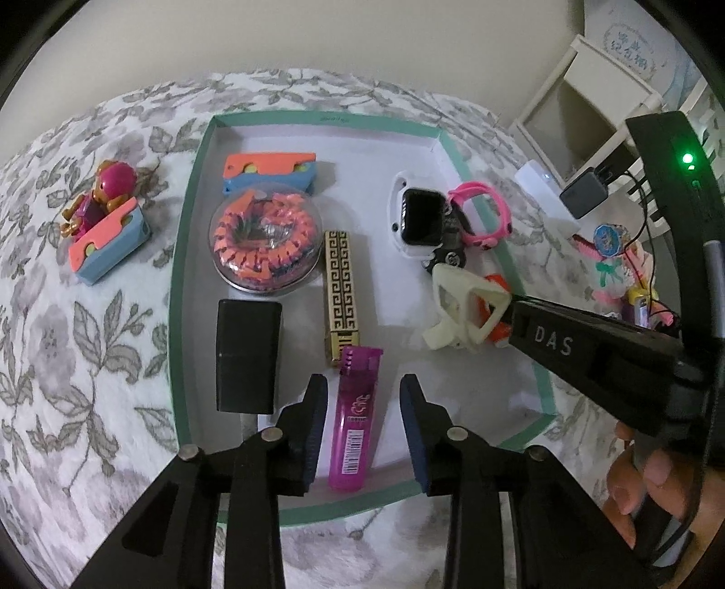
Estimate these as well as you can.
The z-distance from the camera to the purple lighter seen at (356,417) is 0.13 meters.
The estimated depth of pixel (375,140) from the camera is 0.25 meters.
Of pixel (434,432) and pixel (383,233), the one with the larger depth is pixel (383,233).
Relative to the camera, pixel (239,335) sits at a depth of 0.11 meters.
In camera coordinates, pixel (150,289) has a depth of 0.15 meters.
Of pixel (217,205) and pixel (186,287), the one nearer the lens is pixel (186,287).
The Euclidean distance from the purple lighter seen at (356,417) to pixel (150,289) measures 0.15 meters.
